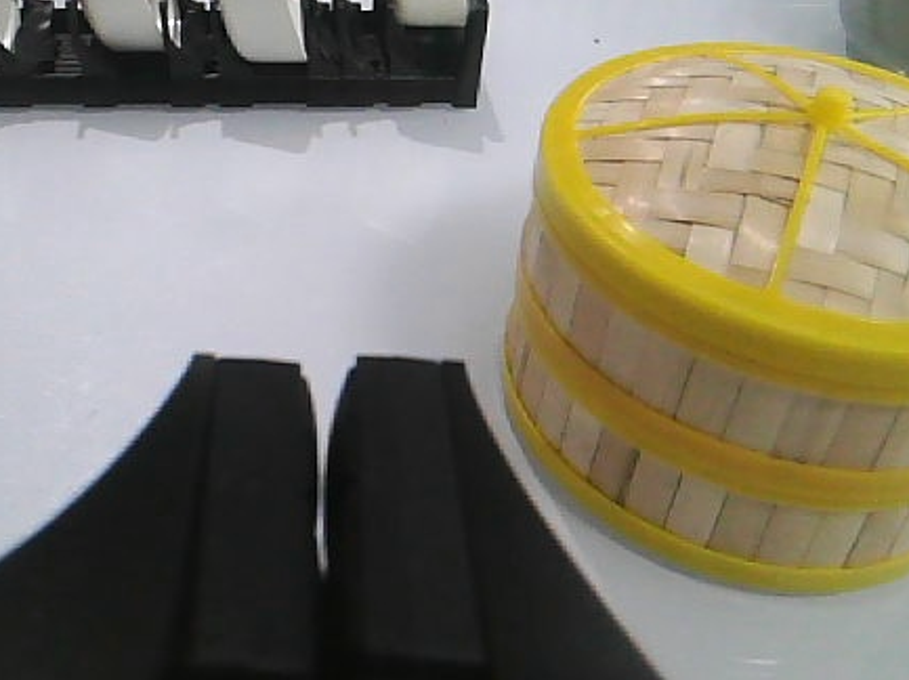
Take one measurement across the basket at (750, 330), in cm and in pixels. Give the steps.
Actual size ≈ 24.5 cm
Opposite edges: (750, 45), (750, 584)
Apparent size = 584 − 45 = 539 px
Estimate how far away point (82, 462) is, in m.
0.474
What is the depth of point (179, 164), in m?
0.670
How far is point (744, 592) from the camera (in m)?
0.433
